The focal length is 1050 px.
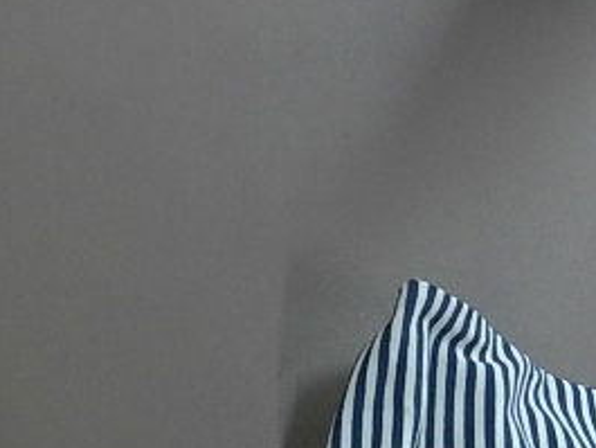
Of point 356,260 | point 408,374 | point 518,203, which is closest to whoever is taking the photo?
point 408,374

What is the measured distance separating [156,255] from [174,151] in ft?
0.137

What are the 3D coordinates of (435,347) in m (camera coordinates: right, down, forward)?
(0.045, 0.041, 0.347)

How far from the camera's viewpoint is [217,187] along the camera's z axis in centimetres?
36.8

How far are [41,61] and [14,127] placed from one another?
2.9 centimetres

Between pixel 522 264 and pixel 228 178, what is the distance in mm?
113

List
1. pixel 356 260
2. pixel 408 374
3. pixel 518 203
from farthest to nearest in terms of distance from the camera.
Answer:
pixel 518 203
pixel 356 260
pixel 408 374

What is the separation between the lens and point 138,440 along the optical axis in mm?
316

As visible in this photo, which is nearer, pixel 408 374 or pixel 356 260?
pixel 408 374

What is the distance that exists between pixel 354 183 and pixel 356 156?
0.012 metres

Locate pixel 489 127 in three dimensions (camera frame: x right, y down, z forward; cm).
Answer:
(7.3, -3.6, 41.8)

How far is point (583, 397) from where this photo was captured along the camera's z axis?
369 mm

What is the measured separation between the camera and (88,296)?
1.094ft

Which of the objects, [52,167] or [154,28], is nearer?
[52,167]

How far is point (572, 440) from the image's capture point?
0.353 m

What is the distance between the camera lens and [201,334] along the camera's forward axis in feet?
1.114

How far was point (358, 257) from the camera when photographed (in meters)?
0.372

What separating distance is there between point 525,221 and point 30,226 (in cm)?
18.2

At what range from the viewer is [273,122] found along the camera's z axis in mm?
389

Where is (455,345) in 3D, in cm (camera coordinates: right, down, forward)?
(5.2, 4.0, 35.0)

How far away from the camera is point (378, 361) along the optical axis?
34.3cm

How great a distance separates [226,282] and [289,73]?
93 mm

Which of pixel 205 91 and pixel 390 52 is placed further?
pixel 390 52
